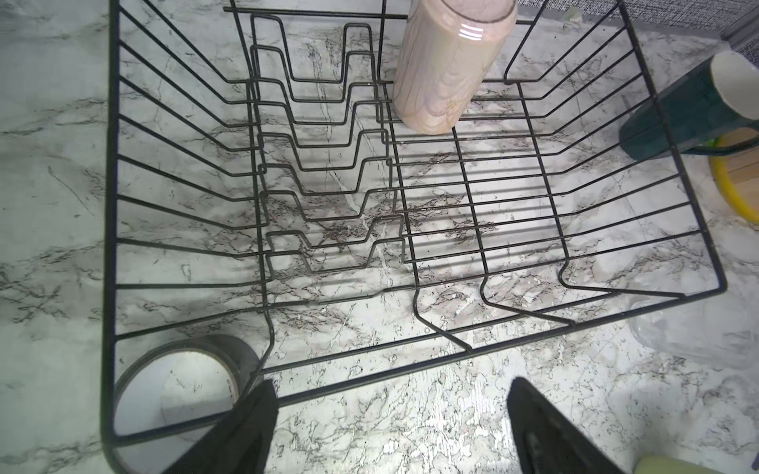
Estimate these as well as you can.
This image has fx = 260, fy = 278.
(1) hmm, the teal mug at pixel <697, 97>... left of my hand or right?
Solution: right
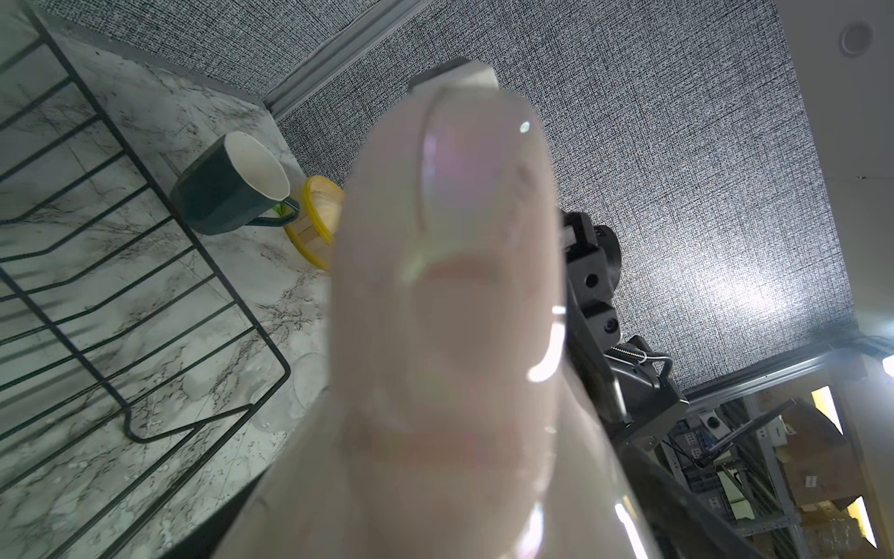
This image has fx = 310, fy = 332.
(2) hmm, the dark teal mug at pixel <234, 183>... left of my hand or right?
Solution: left
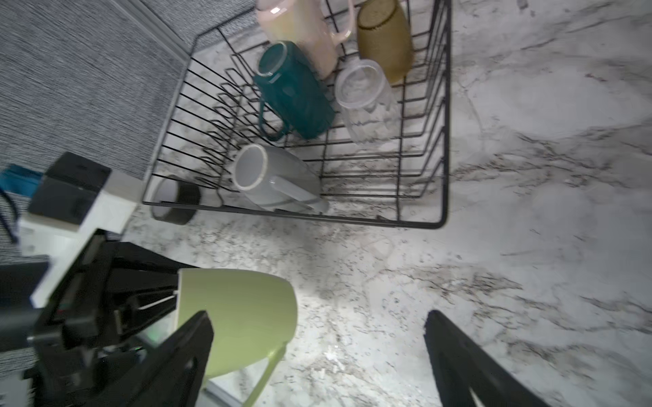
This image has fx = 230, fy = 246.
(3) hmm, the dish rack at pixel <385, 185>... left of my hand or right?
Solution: right
